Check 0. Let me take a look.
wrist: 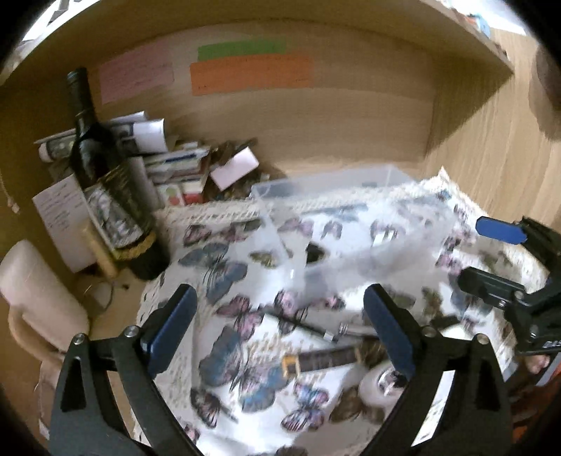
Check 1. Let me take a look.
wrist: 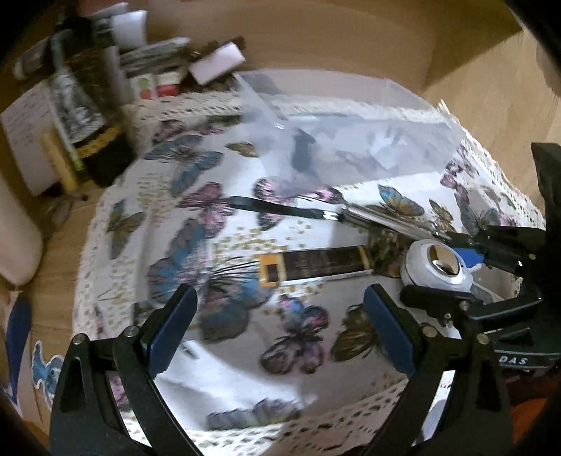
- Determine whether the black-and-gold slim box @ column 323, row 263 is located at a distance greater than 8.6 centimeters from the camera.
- yep
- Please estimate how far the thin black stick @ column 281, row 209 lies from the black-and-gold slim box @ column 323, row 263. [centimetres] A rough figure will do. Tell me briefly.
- About 6 centimeters.
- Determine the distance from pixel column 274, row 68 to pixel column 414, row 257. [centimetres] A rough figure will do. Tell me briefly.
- About 36 centimeters apart.
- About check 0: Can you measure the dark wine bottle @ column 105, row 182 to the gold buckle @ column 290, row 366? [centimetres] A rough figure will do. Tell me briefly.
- approx 26 centimeters
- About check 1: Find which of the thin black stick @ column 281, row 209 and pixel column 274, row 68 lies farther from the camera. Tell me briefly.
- Farther: pixel column 274, row 68
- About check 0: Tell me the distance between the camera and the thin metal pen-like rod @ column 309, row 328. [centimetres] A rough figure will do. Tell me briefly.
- Roughly 20 centimeters.
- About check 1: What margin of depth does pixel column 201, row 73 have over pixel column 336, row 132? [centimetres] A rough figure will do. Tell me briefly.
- Something like 8 centimeters.
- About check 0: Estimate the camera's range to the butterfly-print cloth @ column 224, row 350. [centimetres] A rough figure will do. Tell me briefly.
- 18 centimeters from the camera.
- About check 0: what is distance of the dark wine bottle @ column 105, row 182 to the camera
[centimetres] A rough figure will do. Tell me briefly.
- 17 centimeters, roughly.
